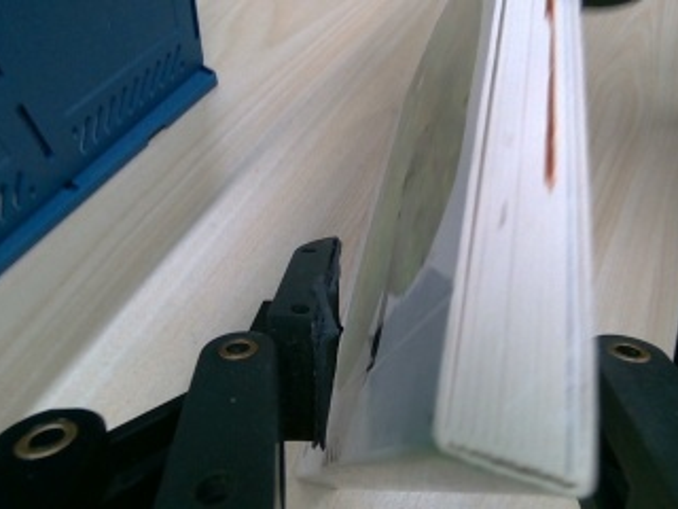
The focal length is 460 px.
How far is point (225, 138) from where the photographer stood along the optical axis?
0.21m

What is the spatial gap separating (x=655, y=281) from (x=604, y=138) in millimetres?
88

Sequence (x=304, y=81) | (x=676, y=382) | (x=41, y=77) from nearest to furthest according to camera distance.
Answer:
(x=676, y=382) → (x=41, y=77) → (x=304, y=81)

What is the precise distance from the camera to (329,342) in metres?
0.09

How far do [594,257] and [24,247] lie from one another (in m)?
0.24

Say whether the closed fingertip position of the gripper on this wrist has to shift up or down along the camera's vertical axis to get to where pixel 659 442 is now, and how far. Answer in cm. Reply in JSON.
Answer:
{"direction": "down", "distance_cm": 1.6}

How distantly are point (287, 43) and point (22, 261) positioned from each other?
161mm

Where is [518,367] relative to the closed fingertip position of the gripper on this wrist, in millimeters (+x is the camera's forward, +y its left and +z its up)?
(-52, -6, -9)

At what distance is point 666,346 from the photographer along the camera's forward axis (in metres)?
0.19

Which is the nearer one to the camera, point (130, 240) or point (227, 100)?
point (130, 240)

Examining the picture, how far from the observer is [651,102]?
27.2 centimetres

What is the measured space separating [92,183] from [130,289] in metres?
0.05

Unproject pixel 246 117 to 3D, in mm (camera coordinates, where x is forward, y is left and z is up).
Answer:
(218, 43, 64)

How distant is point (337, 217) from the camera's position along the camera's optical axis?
199mm

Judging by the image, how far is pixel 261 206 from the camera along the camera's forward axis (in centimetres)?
19.7

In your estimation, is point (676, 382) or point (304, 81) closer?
point (676, 382)

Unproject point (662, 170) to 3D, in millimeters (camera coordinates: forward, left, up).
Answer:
(245, -181, 47)

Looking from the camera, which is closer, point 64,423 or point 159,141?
point 64,423

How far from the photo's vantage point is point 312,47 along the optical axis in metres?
0.25

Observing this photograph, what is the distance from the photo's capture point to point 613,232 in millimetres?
219

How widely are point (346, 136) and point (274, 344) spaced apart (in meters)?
0.16

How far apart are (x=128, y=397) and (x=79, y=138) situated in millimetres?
96

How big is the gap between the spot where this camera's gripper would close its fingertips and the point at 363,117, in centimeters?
13.9

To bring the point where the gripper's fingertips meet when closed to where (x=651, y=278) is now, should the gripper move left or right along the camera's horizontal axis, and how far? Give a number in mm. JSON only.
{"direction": "right", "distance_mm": 132}

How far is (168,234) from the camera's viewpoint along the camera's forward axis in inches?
7.27

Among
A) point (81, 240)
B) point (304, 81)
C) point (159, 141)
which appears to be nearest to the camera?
point (81, 240)

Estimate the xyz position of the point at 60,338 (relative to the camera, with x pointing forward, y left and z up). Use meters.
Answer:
(0.161, 0.095, -0.029)
